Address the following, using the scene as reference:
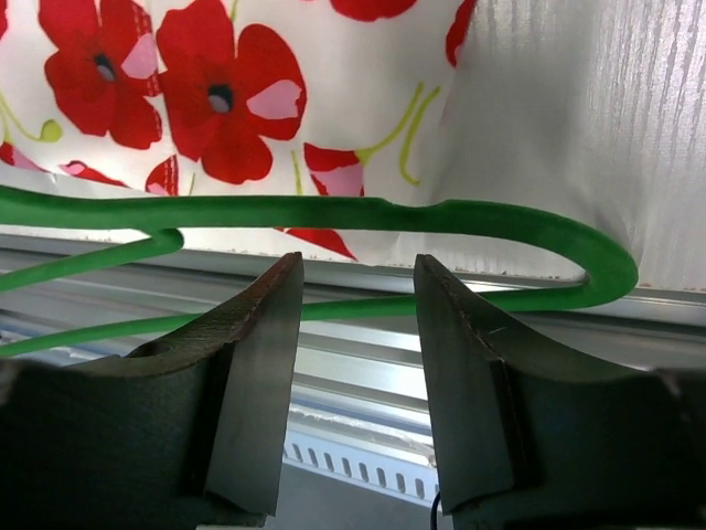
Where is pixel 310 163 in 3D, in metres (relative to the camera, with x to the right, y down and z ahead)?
(-0.011, -0.035, 0.160)

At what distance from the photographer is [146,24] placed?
15.6cm

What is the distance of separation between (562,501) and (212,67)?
160 mm

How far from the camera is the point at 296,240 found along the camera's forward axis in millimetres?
191

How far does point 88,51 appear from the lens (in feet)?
0.560

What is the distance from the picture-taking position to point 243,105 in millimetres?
158

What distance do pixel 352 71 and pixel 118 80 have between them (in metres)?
0.096

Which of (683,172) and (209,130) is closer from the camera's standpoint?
(683,172)

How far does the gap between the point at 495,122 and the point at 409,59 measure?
0.109 feet

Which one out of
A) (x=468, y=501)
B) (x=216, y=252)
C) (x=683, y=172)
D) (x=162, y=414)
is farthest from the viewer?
(x=216, y=252)

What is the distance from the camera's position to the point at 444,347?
0.112 m

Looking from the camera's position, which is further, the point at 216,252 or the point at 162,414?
the point at 216,252

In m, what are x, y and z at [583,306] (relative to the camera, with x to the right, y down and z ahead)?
(0.086, 0.016, 0.151)

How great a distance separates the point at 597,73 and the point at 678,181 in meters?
0.040

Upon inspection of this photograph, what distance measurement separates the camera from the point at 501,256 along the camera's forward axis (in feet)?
0.514

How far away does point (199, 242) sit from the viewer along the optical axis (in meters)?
0.215

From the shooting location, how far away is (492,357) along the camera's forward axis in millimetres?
75

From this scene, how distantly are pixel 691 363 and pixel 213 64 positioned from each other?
19.7 cm

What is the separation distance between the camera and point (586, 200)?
0.445 ft

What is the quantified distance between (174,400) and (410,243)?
11.9cm

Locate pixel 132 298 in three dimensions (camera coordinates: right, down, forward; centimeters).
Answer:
(-12.3, 2.3, 26.0)

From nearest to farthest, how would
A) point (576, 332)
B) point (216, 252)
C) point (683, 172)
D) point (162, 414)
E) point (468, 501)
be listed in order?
1. point (162, 414)
2. point (468, 501)
3. point (683, 172)
4. point (576, 332)
5. point (216, 252)

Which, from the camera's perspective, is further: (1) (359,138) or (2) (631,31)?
(1) (359,138)
